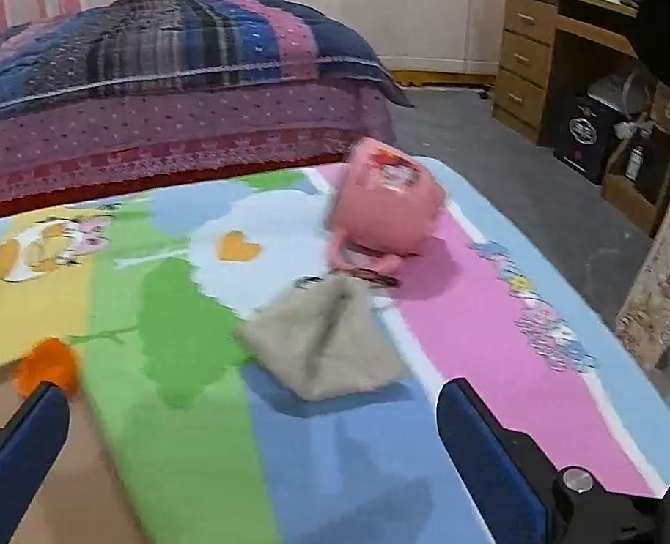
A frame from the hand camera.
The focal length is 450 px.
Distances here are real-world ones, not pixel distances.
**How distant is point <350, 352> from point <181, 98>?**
Around 85.4 cm

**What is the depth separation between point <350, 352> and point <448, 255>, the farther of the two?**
Around 9.6 cm

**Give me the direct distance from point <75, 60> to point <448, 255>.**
Around 96.2 cm

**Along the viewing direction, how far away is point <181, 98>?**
Around 90.3 cm

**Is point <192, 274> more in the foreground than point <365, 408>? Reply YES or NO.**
NO

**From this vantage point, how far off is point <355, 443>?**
Around 21.9 cm

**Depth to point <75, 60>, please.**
Around 83.7 cm

